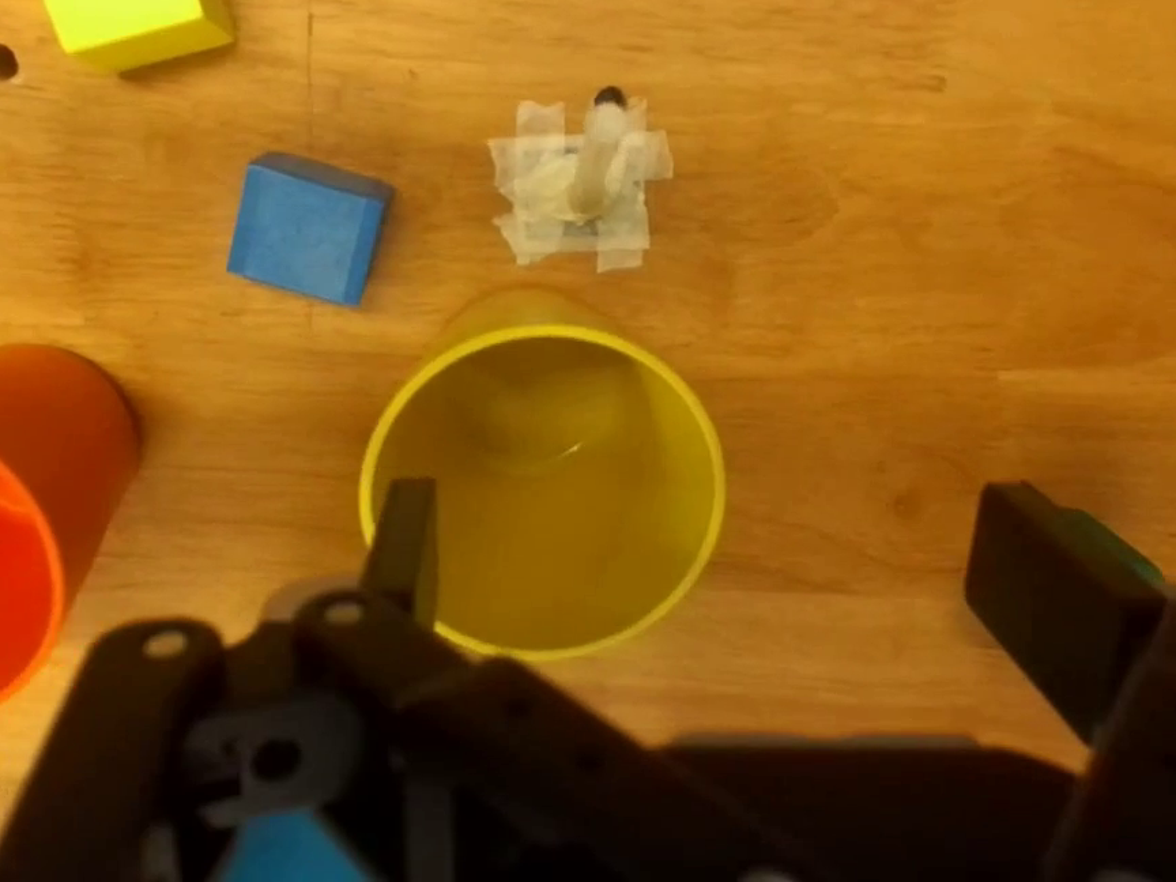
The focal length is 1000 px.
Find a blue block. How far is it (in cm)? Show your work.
Position in the image: (312, 210)
Opposite edges: (239, 208), (374, 246)
Size in pixels = √((374 - 239)² + (246 - 208)²) = 140 px
Physical size ≈ 3.4 cm
Depth = focal length × physical size / size in pixels = 1000 × 3.4 / 140 = 24.3 cm
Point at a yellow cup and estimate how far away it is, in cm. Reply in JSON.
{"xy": [554, 428], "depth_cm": 29.8}
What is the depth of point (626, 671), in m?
0.327
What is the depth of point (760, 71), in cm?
26.7
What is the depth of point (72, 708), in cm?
9.7
